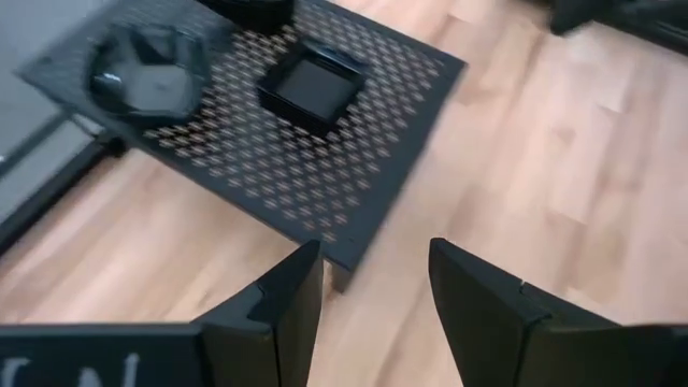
- shallower of the spot at (251, 301) and the spot at (515, 220): the spot at (251, 301)
- the spot at (280, 70) depth value: 26.2cm
- the spot at (416, 140) distance to camera: 27.5cm
- direct distance the spot at (515, 220)–the spot at (584, 245): 8.0cm
- farther from lens, the spot at (556, 80) or the spot at (584, 245): the spot at (556, 80)
